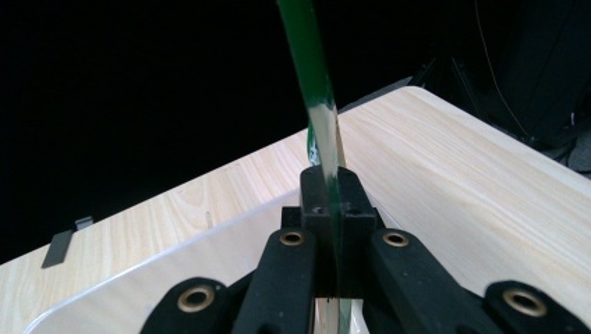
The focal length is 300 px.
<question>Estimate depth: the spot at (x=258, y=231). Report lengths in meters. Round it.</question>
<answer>Close to 0.23 meters.</answer>
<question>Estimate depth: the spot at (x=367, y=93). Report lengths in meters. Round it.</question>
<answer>Close to 1.19 meters.</answer>
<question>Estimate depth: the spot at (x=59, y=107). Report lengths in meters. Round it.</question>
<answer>Close to 0.66 meters.</answer>
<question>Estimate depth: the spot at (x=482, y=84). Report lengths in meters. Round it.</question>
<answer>Close to 1.17 meters.</answer>
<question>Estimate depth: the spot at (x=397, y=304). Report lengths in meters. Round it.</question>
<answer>Close to 0.06 meters.</answer>
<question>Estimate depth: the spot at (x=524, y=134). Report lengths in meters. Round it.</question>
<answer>Close to 1.13 meters.</answer>
